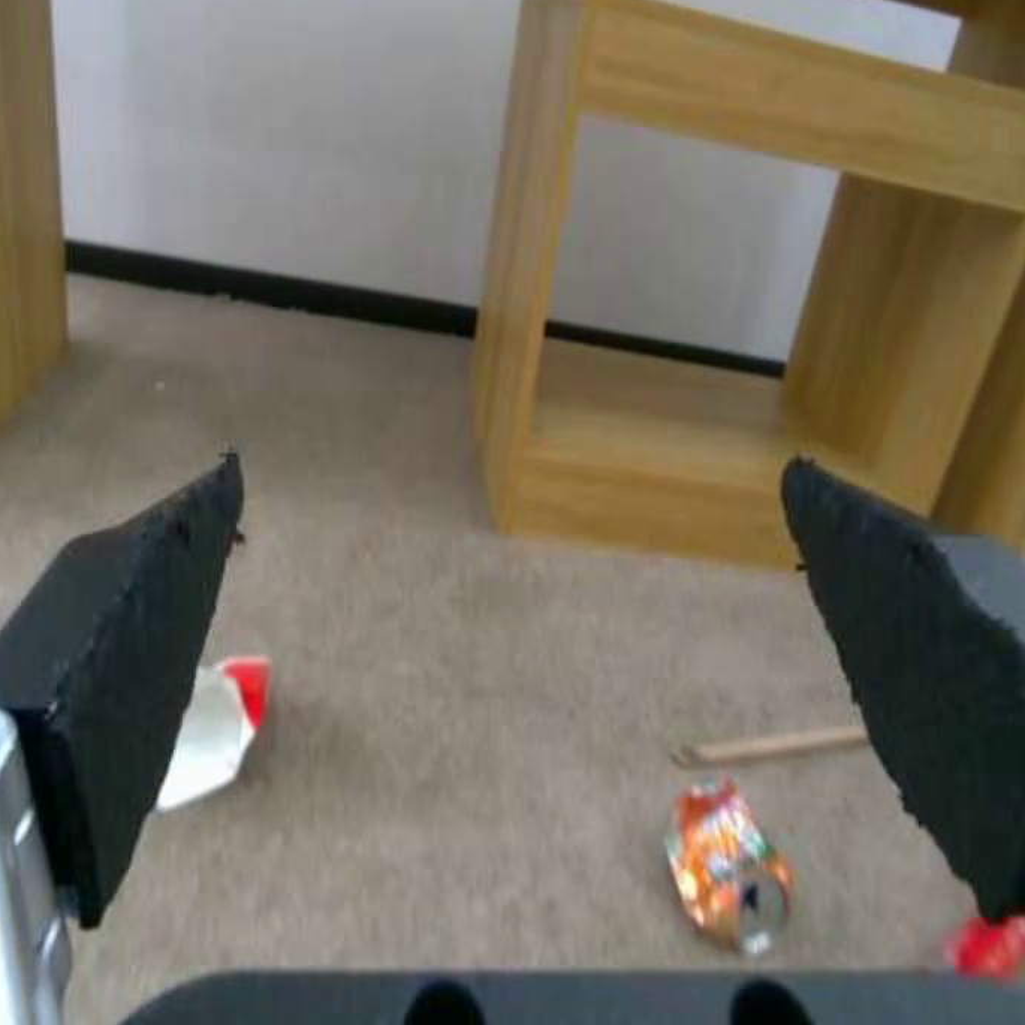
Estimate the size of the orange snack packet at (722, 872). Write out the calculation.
True span ≈ 8.0 cm
Edges: (680, 901), (769, 841)
Apparent span = sqrt((769 - 680)^2 + (901 - 841)^2) = 107 px
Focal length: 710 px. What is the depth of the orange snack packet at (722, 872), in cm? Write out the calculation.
Distance from the camera = focal length * true span / apparent span = 710 * 8.0 / 107 = 53.1 cm
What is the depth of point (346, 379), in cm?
117.8
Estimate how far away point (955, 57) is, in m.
1.067
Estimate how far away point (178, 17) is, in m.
1.215
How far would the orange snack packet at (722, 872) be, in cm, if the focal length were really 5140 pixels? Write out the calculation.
Distance from the camera = focal length * true span / apparent span = 5140 * 8.0 / 107 = 384.3 cm
